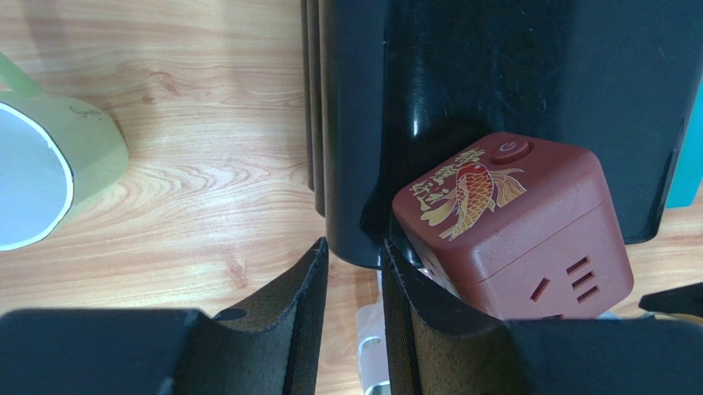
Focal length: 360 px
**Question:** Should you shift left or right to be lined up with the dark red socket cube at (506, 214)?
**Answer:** Right.

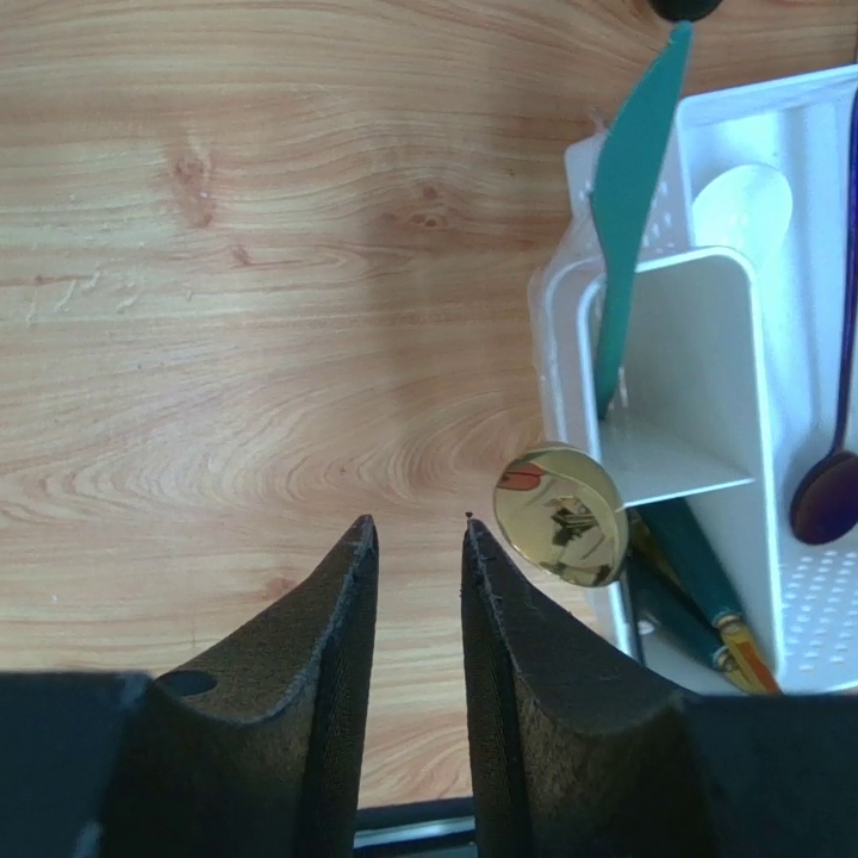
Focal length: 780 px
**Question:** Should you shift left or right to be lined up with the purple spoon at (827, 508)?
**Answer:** Right.

